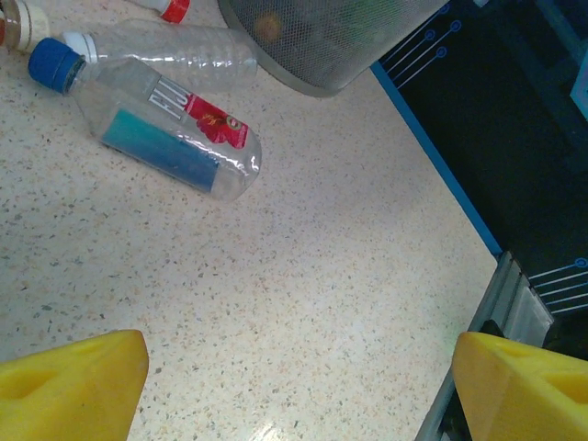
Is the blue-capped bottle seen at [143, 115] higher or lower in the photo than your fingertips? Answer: higher
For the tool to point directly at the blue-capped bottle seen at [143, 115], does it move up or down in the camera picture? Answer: up
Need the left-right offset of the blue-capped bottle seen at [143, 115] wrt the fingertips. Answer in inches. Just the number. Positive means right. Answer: -4
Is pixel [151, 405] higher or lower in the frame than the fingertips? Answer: lower
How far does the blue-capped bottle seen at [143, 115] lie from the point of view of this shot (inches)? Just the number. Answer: 9
